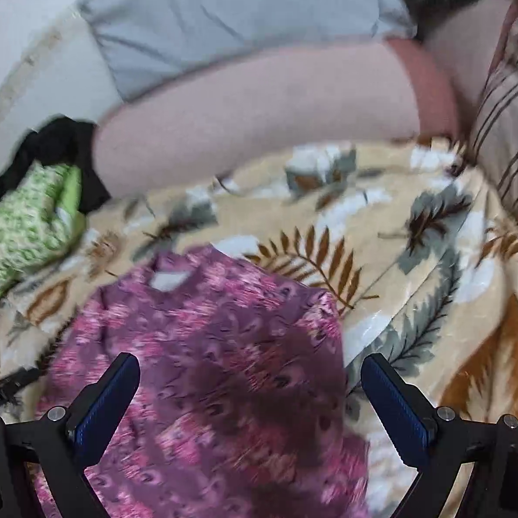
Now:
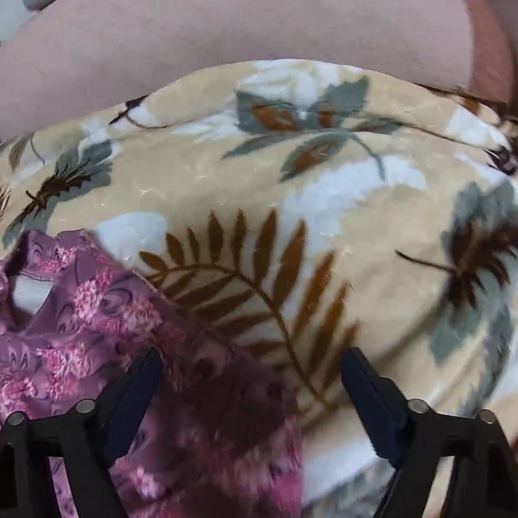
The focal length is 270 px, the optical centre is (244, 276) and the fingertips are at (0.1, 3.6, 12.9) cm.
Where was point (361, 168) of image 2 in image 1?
[355, 198]
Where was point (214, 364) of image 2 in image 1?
[290, 289]
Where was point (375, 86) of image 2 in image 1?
[360, 153]
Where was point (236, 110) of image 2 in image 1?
[286, 180]
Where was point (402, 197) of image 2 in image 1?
[378, 208]
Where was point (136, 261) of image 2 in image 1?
[241, 257]
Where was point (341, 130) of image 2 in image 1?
[344, 181]
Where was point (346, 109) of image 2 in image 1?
[347, 168]
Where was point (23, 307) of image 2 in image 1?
[160, 289]
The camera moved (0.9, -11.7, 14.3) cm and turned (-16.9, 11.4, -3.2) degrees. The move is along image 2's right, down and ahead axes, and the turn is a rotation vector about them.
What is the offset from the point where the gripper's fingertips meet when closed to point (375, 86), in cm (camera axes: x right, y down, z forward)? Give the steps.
In image 1: (360, 153)
Lens distortion: too large to triangulate
Depth ≈ 17.4 cm
Right of the camera ≈ 11.6 cm
Down from the camera ≈ -16.9 cm
From the fingertips = (right, down, depth) - fingertips = (11.6, -16.9, 17.4) - (0.1, 3.6, 12.9) = (11.5, -20.5, 4.5) cm
Would the fingertips close on that exact spot? no
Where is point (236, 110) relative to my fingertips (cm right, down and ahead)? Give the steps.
In image 1: (286, 180)
Lens distortion: too large to triangulate
Depth ≈ 20.5 cm
Right of the camera ≈ -0.8 cm
Down from the camera ≈ -14.6 cm
From the fingertips = (right, down, depth) - fingertips = (-0.8, -14.6, 20.5) - (0.1, 3.6, 12.9) = (-0.9, -18.2, 7.6) cm
Would the fingertips close on that exact spot? no
